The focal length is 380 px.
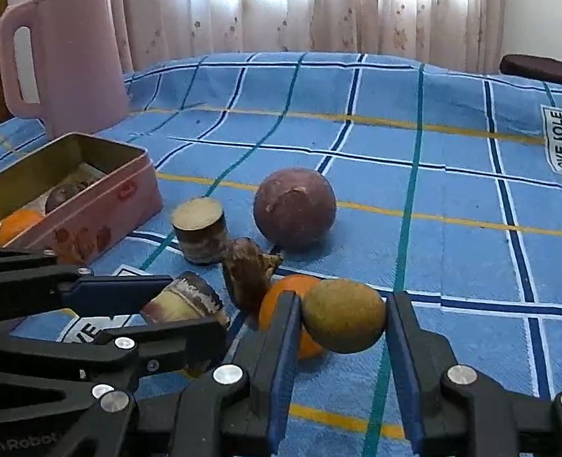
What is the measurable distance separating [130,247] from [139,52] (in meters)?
1.008

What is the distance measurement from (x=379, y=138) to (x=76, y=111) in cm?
40.7

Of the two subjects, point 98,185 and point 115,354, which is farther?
point 98,185

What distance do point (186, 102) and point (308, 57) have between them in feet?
0.580

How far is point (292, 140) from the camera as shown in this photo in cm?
37.7

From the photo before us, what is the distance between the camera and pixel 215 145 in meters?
0.383

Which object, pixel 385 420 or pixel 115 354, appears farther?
pixel 385 420

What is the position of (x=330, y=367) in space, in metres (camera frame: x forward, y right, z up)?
(0.167, 0.021, -0.064)

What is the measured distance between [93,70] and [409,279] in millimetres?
480

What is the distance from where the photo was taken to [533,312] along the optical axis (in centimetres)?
16.6

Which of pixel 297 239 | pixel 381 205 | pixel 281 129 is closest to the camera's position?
pixel 297 239

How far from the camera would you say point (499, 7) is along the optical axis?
5.726 ft

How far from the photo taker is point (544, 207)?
0.242 meters

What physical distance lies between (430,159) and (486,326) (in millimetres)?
191

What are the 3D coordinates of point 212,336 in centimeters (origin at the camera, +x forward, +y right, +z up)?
(14.9, -2.8, -4.3)

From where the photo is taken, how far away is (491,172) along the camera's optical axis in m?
0.292

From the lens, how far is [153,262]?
23.9 cm

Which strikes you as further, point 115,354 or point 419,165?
point 419,165

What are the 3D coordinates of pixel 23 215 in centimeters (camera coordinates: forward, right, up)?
(23.6, -19.4, 0.6)

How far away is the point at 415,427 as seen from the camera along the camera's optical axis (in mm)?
68

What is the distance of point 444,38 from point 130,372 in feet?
7.069

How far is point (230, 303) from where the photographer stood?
20.5cm

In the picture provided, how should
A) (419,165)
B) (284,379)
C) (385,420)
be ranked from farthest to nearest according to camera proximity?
(419,165), (385,420), (284,379)
